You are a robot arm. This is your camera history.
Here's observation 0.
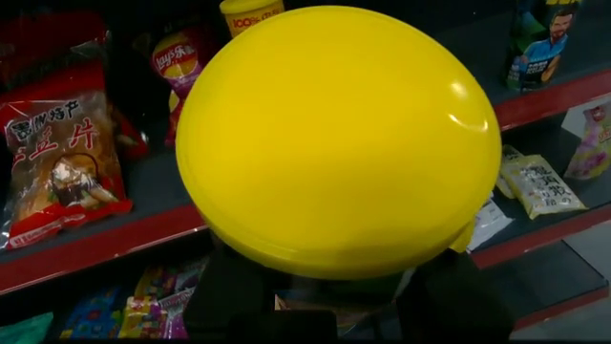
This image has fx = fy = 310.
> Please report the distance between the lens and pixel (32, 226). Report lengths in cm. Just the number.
43.2
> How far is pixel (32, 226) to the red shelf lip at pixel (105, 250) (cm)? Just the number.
11.4
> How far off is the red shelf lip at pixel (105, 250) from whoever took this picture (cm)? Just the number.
42.2
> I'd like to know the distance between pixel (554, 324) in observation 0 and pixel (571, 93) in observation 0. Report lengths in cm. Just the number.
93.7
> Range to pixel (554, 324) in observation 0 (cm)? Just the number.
102.3
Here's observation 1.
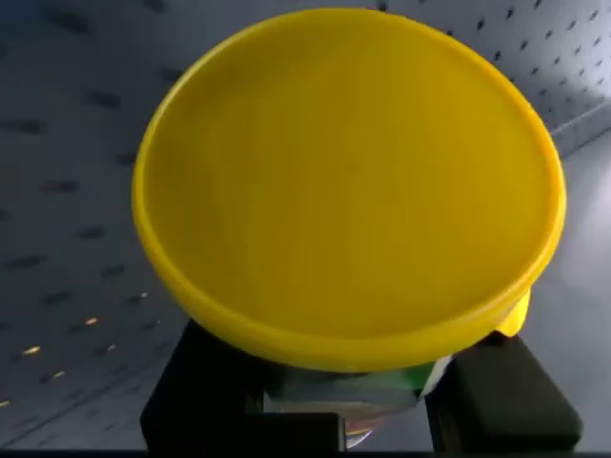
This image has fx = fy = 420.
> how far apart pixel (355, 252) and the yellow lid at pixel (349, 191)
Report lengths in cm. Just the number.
1.1
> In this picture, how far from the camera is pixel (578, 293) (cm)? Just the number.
32.6
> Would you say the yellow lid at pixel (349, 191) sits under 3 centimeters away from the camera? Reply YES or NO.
NO.
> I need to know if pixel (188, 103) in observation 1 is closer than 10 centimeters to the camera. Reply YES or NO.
YES.
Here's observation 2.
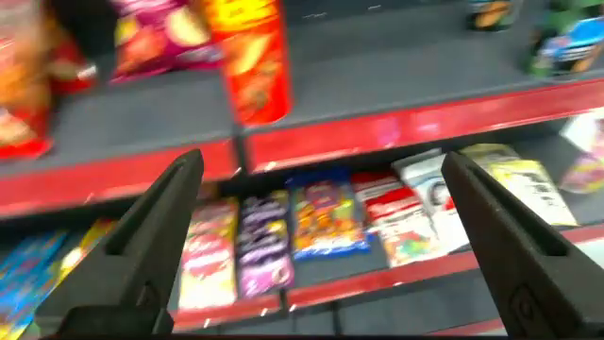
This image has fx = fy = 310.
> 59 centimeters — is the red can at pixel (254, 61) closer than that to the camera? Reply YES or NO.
YES.
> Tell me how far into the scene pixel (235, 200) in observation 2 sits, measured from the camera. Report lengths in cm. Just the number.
78.0
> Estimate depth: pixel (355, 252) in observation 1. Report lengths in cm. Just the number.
6.3
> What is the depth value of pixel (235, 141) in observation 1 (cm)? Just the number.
7.2
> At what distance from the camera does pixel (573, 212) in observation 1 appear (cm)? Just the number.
38.9
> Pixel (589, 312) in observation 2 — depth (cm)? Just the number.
6.2
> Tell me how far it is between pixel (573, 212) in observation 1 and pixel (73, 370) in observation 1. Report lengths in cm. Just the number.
42.4
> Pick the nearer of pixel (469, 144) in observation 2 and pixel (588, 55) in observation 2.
pixel (588, 55) in observation 2
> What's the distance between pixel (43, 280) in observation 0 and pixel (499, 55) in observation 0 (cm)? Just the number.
79.9
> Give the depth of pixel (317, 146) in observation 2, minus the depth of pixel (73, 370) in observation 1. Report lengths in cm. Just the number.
11.7
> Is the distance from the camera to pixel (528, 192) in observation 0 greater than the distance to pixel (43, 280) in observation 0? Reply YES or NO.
YES.
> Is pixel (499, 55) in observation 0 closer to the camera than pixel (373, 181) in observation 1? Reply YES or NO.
NO.
